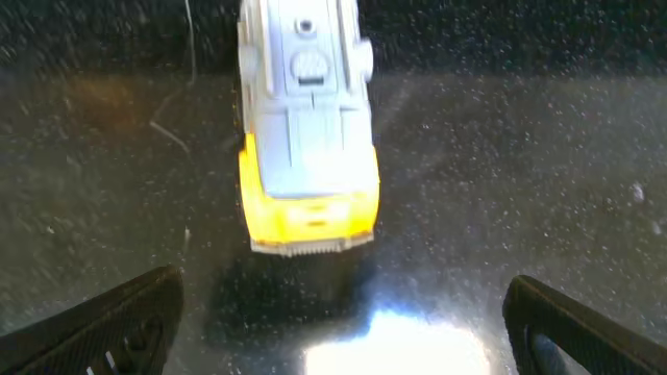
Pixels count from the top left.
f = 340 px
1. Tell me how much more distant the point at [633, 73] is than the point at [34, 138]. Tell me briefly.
Roughly 2 inches.
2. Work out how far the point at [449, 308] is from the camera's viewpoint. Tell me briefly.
Approximately 7 inches.
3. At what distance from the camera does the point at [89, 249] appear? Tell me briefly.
Roughly 6 inches from the viewpoint.
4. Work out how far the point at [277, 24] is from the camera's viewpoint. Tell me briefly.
Its depth is about 5 inches.
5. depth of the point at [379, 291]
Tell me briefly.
The camera is 7 inches from the point at [379, 291].
